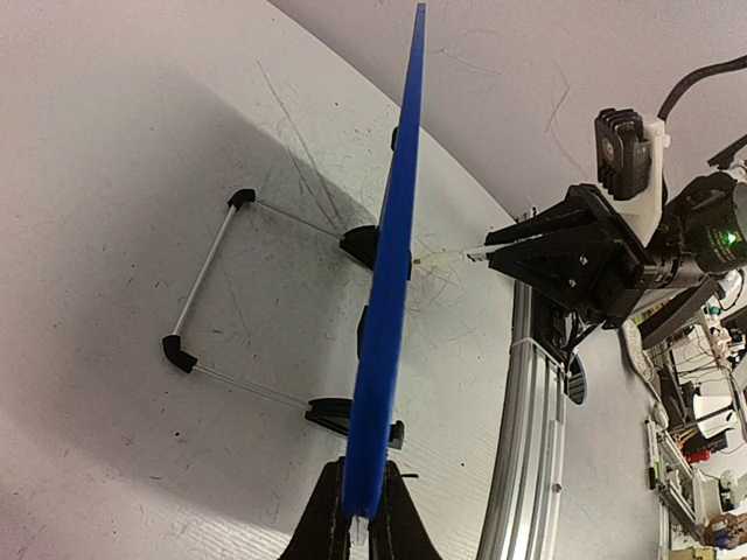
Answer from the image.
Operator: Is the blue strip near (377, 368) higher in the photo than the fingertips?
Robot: yes
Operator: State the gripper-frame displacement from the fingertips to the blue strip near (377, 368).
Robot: right 0.2 centimetres, up 4.8 centimetres and back 1.5 centimetres
